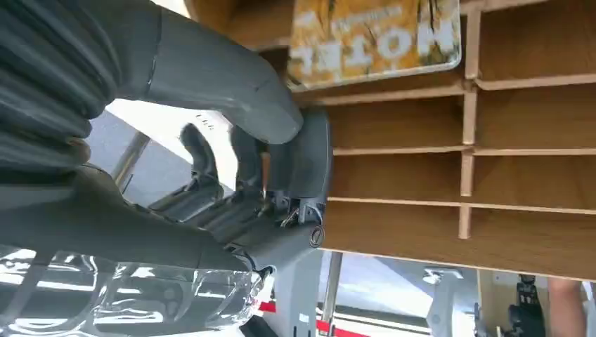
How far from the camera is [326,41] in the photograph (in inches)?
4.25

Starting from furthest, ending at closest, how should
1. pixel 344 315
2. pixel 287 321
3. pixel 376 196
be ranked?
1. pixel 344 315
2. pixel 287 321
3. pixel 376 196

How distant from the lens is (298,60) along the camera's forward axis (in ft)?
0.365

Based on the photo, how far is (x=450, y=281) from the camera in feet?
10.514

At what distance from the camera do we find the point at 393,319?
253.50 inches

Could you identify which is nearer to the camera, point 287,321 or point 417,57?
point 417,57

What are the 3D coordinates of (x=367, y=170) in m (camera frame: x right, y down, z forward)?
(0.041, 0.000, 0.181)

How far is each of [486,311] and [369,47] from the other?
231.0 centimetres

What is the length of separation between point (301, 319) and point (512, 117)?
1.354m

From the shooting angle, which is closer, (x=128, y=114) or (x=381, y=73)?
(x=381, y=73)

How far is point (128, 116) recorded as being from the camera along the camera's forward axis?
13.93 inches

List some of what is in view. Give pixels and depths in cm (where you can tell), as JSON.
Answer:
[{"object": "yellow card", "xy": [373, 34], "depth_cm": 10.1}, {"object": "wooden slotted organizer", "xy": [535, 176]}]

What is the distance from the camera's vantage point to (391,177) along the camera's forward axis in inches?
6.75

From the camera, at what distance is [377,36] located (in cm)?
10.0

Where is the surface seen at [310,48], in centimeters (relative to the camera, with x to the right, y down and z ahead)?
(0.4, -4.4, 11.0)

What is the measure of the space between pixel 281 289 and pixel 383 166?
1284 millimetres

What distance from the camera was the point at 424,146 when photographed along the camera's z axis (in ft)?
0.455

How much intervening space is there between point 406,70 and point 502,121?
6.2cm
